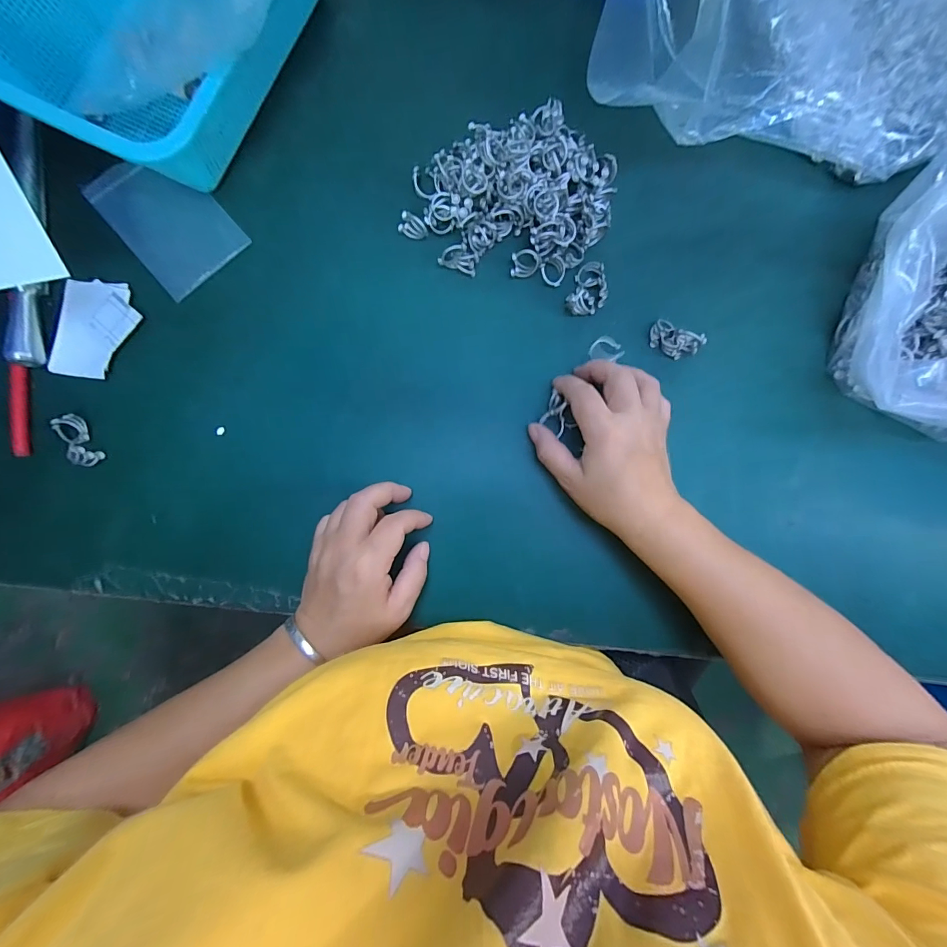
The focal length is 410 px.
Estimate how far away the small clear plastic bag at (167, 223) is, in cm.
33.6
